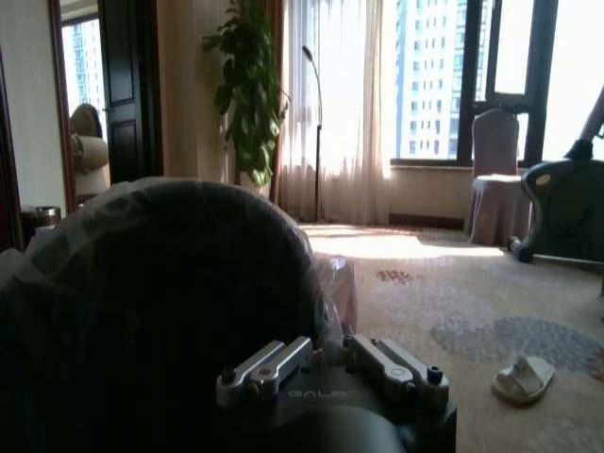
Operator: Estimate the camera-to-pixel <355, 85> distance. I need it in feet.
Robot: 10.7 feet.
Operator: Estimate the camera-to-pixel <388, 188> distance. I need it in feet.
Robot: 10.8 feet.
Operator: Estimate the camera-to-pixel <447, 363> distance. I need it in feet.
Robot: 3.4 feet.
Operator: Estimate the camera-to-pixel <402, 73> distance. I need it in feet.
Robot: 10.7 feet.
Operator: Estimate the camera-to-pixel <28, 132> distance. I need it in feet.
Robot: 6.6 feet.
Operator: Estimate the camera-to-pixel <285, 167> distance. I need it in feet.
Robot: 12.1 feet.
